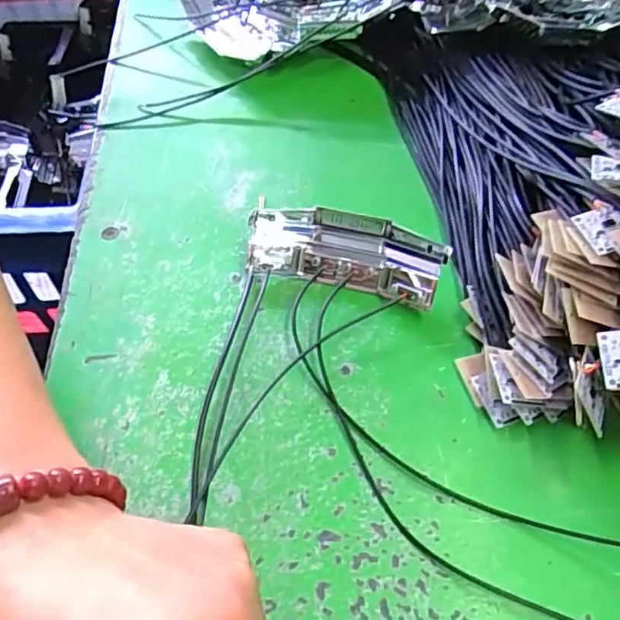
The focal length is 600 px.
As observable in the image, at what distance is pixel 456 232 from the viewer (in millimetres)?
325

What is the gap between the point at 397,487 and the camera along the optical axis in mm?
252

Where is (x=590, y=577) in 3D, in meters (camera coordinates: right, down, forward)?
(0.109, 0.104, 0.235)

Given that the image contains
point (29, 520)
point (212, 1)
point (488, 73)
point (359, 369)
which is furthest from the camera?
point (212, 1)

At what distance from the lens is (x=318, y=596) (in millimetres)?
229

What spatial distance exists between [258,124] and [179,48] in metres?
0.10

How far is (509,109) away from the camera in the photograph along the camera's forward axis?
0.35 meters

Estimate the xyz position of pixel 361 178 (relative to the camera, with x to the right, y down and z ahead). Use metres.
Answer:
(0.031, -0.080, 0.360)

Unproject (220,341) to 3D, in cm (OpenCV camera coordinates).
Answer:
(-4.3, 1.5, 29.0)

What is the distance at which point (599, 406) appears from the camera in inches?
9.78

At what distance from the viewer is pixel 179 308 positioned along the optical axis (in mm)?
302

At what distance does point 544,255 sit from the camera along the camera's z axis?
0.27 metres

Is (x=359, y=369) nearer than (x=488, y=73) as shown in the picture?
Yes

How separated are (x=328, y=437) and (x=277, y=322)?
0.06 meters

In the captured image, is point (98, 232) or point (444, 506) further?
point (98, 232)

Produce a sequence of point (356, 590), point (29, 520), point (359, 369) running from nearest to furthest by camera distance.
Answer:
point (29, 520) → point (356, 590) → point (359, 369)

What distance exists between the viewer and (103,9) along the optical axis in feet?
2.66

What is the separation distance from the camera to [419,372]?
0.28m

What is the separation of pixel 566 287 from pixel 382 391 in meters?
0.09

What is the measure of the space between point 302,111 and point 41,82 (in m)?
0.65

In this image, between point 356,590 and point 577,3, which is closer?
point 356,590

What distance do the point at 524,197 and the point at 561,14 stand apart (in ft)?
0.47

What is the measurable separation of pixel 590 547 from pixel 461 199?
7.27 inches
